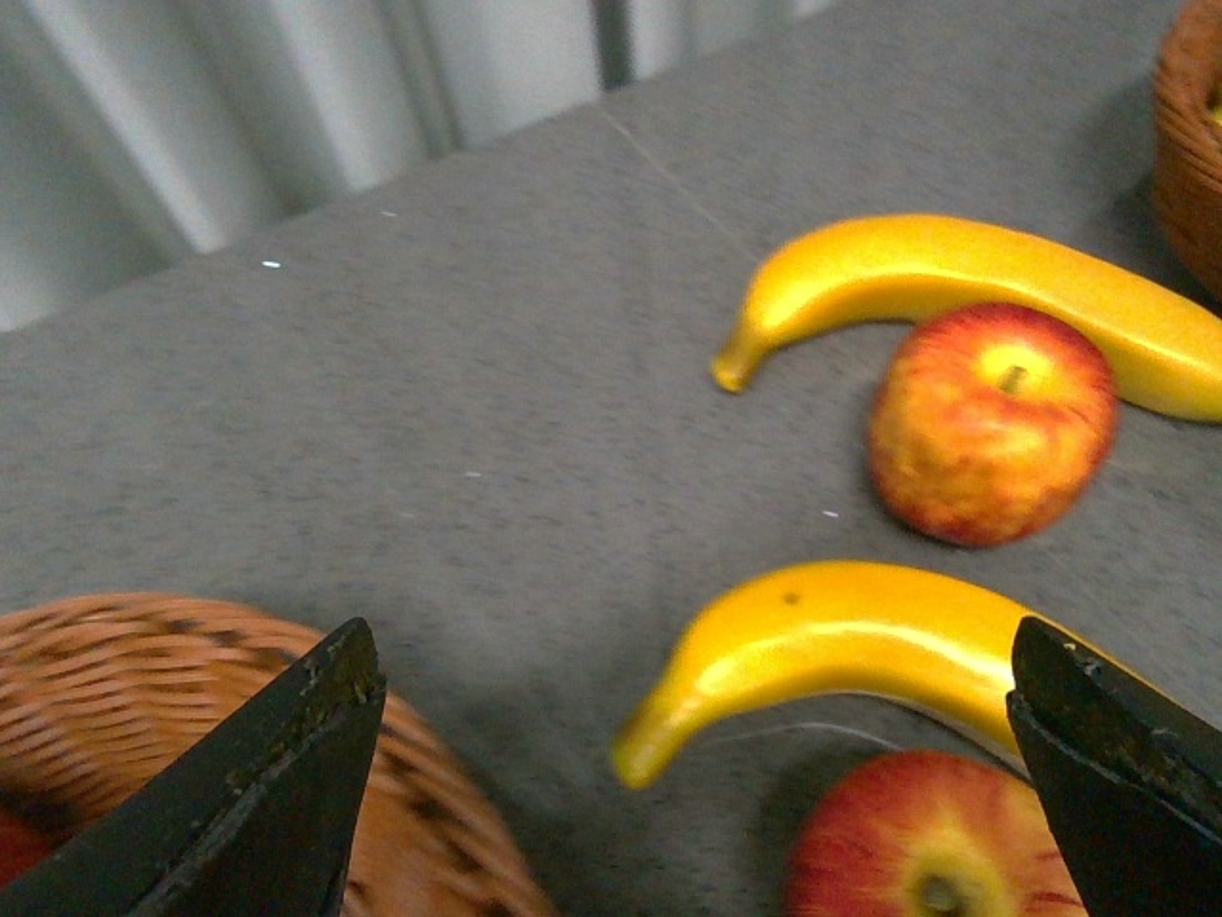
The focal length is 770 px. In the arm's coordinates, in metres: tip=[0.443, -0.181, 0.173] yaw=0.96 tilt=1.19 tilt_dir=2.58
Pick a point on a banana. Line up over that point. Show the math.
Banana: pixel (902, 266)
Going straight down, the gripper lands at: (689, 858)
Error right in the picture ≈ 0.093 m
Error up in the picture ≈ 0.197 m
Picture right, in the arm's axes = (cos(yaw), sin(yaw)) = (cos(0.96), sin(0.96)) = (0.574, 0.819)
Picture up, in the arm's axes = (-sin(yaw), cos(yaw)) = (-0.819, 0.574)
Move = error right · picture right + error up · picture up = 0.093 · (0.574, 0.819) + 0.197 · (-0.819, 0.574) = (-0.108, 0.189) m
Goal = tip + move = (0.443, -0.181) + (-0.108, 0.189) = (0.335, 0.008) m
Length of the move = √((-0.108)² + 0.189²) = 0.218 m
Lined up to begin with (within 0.02 m)? 0.218 ≥ 0.02, so no
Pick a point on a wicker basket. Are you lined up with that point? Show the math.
Wicker basket: pixel (111, 679)
Going straight down, the gripper lands at: (689, 858)
Error right in the picture ≈ -0.150 m
Error up in the picture ≈ 0.033 m
Picture right, in the arm's axes = (cos(yaw), sin(yaw)) = (cos(0.96), sin(0.96)) = (0.574, 0.819)
Picture up, in the arm's axes = (-sin(yaw), cos(yaw)) = (-0.819, 0.574)
Move = error right · picture right + error up · picture up = -0.150 · (0.574, 0.819) + 0.033 · (-0.819, 0.574) = (-0.113, -0.104) m
Goal = tip + move = (0.443, -0.181) + (-0.113, -0.104) = (0.330, -0.285) m
Length of the move = √((-0.113)² + (-0.104)²) = 0.154 m
Lined up (within 0.02 m)? 0.154 ≥ 0.02, so no
